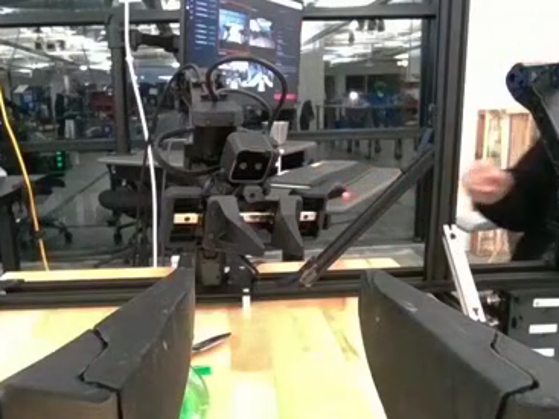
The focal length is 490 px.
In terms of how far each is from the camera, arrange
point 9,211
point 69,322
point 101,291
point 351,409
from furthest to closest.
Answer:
point 9,211 > point 101,291 > point 69,322 > point 351,409

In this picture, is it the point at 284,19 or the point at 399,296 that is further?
the point at 284,19

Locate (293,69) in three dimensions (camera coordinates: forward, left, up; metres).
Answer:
(1.702, -0.042, 0.482)

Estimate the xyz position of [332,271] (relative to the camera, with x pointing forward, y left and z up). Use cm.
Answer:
(84.0, -8.6, -10.4)

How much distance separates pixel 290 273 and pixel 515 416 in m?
0.774

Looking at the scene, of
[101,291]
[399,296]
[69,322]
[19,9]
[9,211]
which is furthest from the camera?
[19,9]

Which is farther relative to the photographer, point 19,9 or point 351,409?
point 19,9

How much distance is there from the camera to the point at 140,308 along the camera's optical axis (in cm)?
8.1

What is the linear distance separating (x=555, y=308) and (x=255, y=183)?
1.902 feet

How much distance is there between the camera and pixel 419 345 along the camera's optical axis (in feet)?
0.266

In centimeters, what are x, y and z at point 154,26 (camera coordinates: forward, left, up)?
(301.1, 78.7, 114.8)

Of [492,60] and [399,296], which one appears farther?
[492,60]

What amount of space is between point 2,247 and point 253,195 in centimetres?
215.4

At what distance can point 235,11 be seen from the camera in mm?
1381

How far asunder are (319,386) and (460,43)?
0.524 meters

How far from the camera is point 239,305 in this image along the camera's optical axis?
0.758 metres

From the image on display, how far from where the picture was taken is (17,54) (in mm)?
3189

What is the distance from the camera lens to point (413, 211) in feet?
12.127

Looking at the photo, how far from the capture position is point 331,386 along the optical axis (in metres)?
0.552

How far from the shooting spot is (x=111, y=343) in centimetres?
6.7

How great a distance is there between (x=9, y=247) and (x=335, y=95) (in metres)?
2.415

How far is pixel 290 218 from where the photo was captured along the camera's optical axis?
1.756 ft

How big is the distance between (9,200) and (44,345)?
1.845 meters
